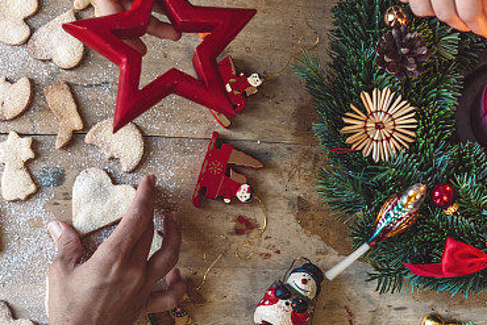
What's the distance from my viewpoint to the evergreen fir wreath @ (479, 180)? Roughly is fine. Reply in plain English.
Seen from the camera, the evergreen fir wreath @ (479, 180) lies at a depth of 66 centimetres.

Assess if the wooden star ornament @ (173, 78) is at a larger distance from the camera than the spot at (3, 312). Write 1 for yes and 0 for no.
0

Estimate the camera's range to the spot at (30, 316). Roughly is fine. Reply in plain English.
The range from the camera to the spot at (30, 316) is 73 centimetres.

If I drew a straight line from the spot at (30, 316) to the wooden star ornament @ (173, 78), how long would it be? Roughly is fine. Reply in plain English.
Measured in 3D, the distance from the spot at (30, 316) to the wooden star ornament @ (173, 78) is 27 centimetres.

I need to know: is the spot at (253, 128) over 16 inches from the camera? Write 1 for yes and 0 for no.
1

